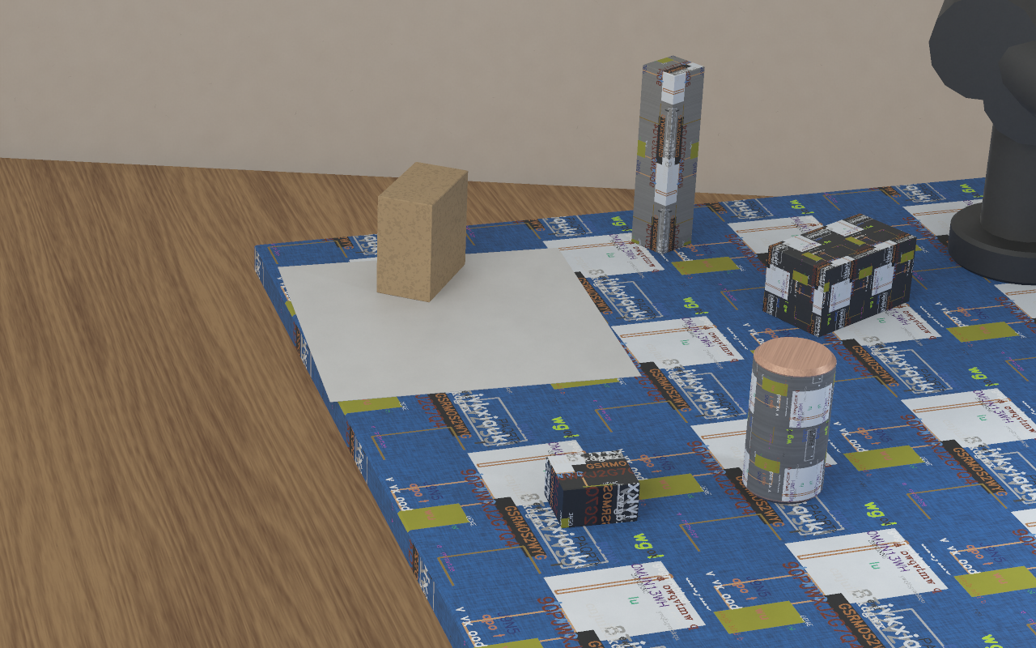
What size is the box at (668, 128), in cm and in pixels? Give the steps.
True size ≈ 19.6 cm
Edge pixels: (659, 253), (674, 55)
Size in pixels = √((674 − 659)² + (253 − 55)²) = 199 px
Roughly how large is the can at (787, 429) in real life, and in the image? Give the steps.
True size ≈ 13.4 cm
Edge pixels: (779, 503), (797, 338)
Size in pixels = √((797 − 779)² + (503 − 338)²) = 166 px
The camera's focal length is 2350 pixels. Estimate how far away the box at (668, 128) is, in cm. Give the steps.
Depth = focal length × true size ÷ size in pixels = 2350 × 19.6 ÷ 199 = 231.5 cm
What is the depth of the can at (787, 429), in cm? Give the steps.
Depth = focal length × true size ÷ size in pixels = 2350 × 13.4 ÷ 166 = 189.7 cm
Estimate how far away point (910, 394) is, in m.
2.085
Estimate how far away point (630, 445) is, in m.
1.979
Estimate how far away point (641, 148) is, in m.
2.314
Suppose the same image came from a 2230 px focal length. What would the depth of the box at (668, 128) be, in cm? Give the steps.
Depth = focal length × true size ÷ size in pixels = 2230 × 19.6 ÷ 199 = 219.6 cm
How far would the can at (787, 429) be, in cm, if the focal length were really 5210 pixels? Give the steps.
Depth = focal length × true size ÷ size in pixels = 5210 × 13.4 ÷ 166 = 420.6 cm
